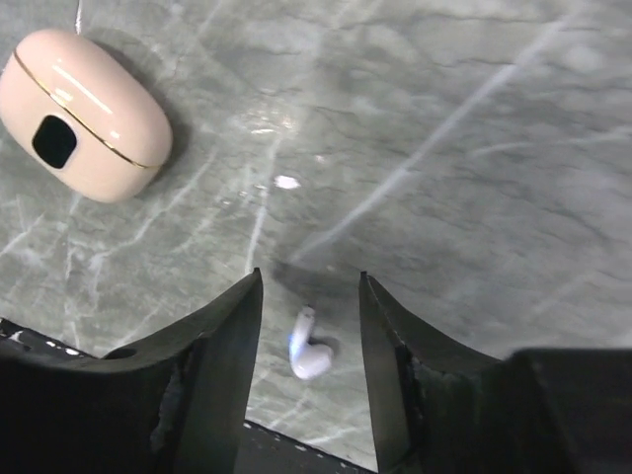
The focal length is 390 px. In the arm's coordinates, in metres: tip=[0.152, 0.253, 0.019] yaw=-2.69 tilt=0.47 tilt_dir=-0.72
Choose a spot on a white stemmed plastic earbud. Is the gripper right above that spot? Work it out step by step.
White stemmed plastic earbud: at (310, 360)
Spot straight below the gripper: (314, 271)
Offset right in the picture ≈ -0.001 m
Offset up in the picture ≈ -0.043 m
Picture right, in the arm's axes = (cos(yaw), sin(yaw)) = (cos(-2.69), sin(-2.69)) = (-0.900, -0.436)
Picture up, in the arm's axes = (-sin(yaw), cos(yaw)) = (0.436, -0.900)
Move = offset right × picture right + offset up × picture up = -0.001 × (-0.900, -0.436) + (-0.043) × (0.436, -0.900) = (-0.018, 0.039) m
New position = tip + move = (0.152, 0.253) + (-0.018, 0.039) = (0.134, 0.292) m
Length of the move = √((-0.018)² + 0.039²) = 0.043 m
Lined up (within 0.02 m)? 0.043 ≥ 0.02, so no
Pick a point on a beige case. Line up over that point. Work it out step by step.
Beige case: at (73, 108)
Spot straight below the gripper: (314, 271)
Offset right in the picture ≈ -0.068 m
Offset up in the picture ≈ 0.066 m
Picture right, in the arm's axes = (cos(yaw), sin(yaw)) = (cos(-2.69), sin(-2.69)) = (-0.900, -0.436)
Picture up, in the arm's axes = (-sin(yaw), cos(yaw)) = (0.436, -0.900)
Move = offset right × picture right + offset up × picture up = -0.068 × (-0.900, -0.436) + 0.066 × (0.436, -0.900) = (0.090, -0.030) m
New position = tip + move = (0.152, 0.253) + (0.090, -0.030) = (0.242, 0.223) m
Length of the move = √(0.090² + (-0.030)²) = 0.095 m
Already lined up (within 0.02 m)? 0.095 ≥ 0.02, so no
